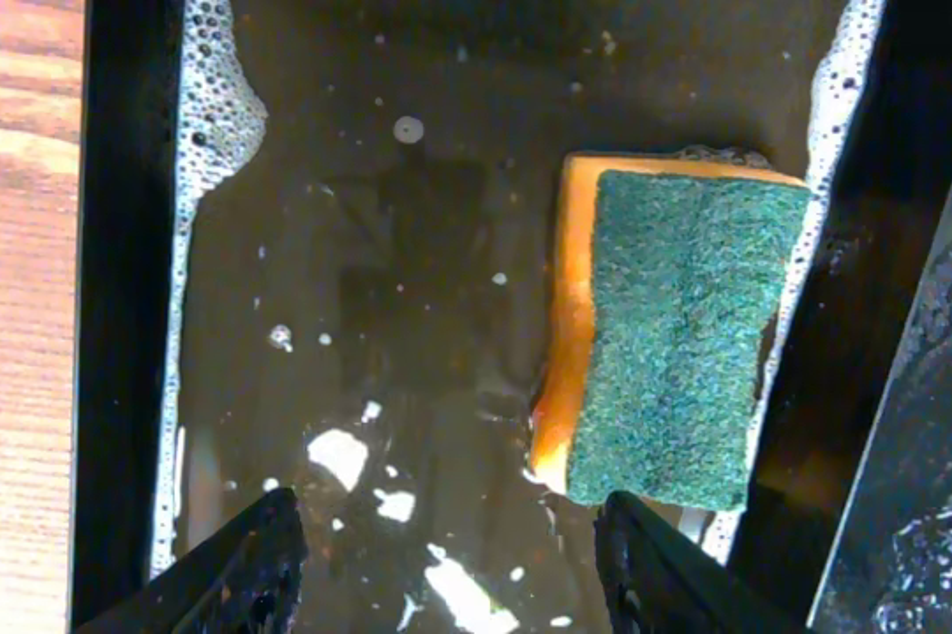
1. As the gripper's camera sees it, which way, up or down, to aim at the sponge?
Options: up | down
up
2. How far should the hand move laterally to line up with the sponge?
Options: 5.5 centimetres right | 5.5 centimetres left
5.5 centimetres right
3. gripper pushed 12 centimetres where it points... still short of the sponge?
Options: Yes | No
No
